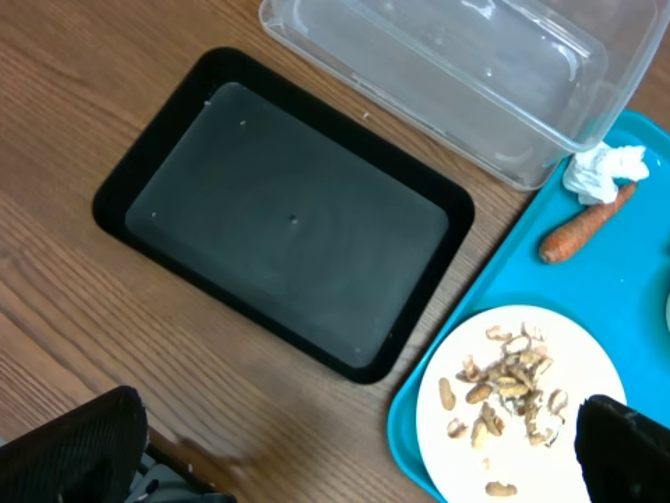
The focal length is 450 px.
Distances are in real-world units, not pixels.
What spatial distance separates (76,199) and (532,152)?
0.398 metres

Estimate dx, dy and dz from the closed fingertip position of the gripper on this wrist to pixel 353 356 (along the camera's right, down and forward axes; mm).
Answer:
(12, 56, 291)

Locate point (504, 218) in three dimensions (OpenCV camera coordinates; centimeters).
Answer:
(16.0, -3.1, 41.8)

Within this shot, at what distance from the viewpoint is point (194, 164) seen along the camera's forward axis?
0.405m

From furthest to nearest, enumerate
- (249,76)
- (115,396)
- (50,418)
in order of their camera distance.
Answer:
(249,76) > (50,418) > (115,396)

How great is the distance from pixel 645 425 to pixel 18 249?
441 millimetres

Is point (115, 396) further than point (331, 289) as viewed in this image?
No

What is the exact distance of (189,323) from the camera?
1.255 ft

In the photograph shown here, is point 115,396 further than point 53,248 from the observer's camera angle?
No

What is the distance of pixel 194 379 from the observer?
37.5cm

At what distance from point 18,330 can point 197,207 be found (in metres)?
0.169

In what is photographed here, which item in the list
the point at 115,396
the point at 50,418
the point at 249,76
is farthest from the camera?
the point at 249,76

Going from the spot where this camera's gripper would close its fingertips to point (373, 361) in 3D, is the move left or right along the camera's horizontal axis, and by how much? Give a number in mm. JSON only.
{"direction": "right", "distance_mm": 28}

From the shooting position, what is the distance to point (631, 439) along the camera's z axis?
74 millimetres

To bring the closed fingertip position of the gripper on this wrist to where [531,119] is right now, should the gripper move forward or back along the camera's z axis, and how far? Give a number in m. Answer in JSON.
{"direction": "forward", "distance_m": 0.230}

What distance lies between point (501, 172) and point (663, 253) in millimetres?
180

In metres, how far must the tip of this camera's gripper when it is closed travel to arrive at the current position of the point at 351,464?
0.310

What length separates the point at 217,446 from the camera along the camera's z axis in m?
0.368

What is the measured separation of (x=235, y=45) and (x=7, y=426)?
36.9 centimetres

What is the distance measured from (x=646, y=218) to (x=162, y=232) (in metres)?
0.455

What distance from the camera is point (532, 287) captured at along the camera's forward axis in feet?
1.335

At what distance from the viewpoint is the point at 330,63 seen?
42.8cm

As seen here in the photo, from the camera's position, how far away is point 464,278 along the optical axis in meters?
0.404

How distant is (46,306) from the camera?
0.378m

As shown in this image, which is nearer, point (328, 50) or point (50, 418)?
point (50, 418)

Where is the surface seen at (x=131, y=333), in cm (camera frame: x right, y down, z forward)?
(-16.5, 6.7, 37.8)

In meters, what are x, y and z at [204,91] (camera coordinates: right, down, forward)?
(-0.115, -0.142, 0.409)
